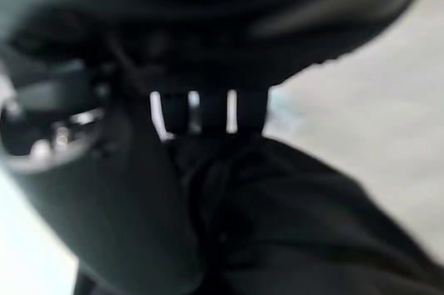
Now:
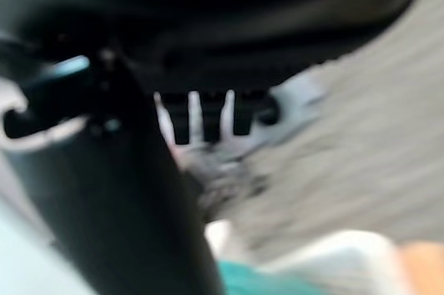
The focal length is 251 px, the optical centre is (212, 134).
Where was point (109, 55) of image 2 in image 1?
on the gripper
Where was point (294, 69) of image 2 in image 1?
on the gripper
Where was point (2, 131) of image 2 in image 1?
on the gripper
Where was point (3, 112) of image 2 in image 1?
on the gripper
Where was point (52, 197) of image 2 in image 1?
on the gripper
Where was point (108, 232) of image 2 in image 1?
on the gripper
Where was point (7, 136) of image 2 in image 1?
on the gripper
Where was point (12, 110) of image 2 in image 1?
on the gripper
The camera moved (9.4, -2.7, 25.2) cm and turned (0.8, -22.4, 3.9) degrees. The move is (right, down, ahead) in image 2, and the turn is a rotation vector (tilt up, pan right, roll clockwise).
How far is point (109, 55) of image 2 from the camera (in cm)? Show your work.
Same point in image 1: it moves with the camera, so can't triangulate
Depth ≈ 5.7 cm
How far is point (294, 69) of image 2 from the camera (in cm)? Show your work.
Same point in image 1: it moves with the camera, so can't triangulate
Depth ≈ 6.5 cm
